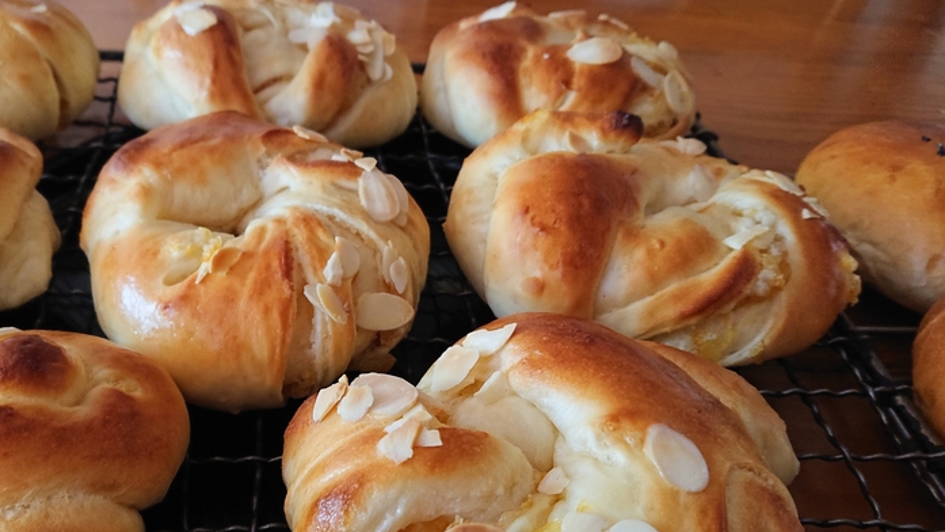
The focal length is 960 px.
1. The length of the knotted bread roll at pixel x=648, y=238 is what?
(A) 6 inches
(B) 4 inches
B
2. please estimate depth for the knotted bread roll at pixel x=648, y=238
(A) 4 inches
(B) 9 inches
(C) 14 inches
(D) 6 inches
B
